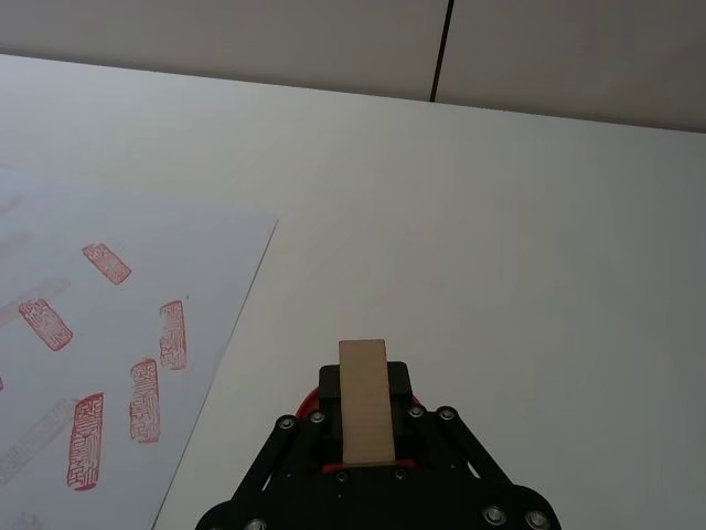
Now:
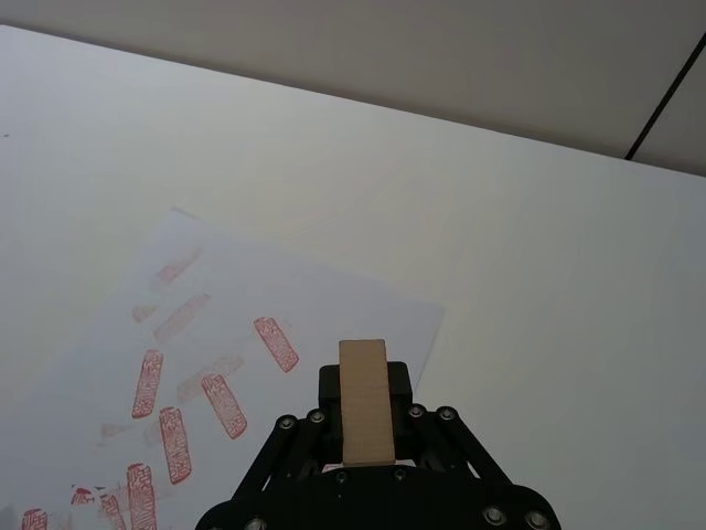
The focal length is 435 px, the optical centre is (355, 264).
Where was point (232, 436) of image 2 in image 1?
[54, 349]
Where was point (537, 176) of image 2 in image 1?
[355, 114]
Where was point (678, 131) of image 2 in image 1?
[460, 71]
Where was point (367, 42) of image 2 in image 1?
[188, 17]
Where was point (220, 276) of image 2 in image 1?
[42, 217]
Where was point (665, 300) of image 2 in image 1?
[468, 187]
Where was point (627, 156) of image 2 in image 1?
[430, 98]
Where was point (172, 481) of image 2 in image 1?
out of view
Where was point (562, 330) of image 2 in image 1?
[386, 218]
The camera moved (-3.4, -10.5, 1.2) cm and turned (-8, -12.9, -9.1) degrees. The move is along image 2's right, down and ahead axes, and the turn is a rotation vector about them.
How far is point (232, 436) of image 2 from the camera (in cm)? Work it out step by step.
Match in image 1: (54, 349)
Lens distortion: small
With the camera's turn undone = (54, 349) rotated by (8, 12.9, 9.1) degrees = (179, 246)
Disparity in y = 246 - 436 = -190 px
Pixels from centre = 246 - 264 = -18 px
Depth = (focal length * move down - pixels from centre * move ahead) / disparity = (435 * (-10.5) - (-18) * 1.2) / (-190) = (-4567.5 - (-21.6)) / (-190) = -4545.9 / (-190) = 23.9 cm
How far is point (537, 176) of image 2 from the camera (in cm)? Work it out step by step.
Match in image 1: (355, 114)
Lens distortion: small
With the camera's turn undone = (355, 114) rotated by (8, 12.9, 9.1) degrees = (489, 46)
Disparity in y = 46 - 176 = -130 px
Pixels from centre = 46 - 264 = -218 px
Depth = (focal length * move down - pixels from centre * move ahead) / disparity = (435 * (-10.5) - (-218) * 1.2) / (-130) = (-4567.5 - (-261.6)) / (-130) = -4305.9 / (-130) = 33.1 cm
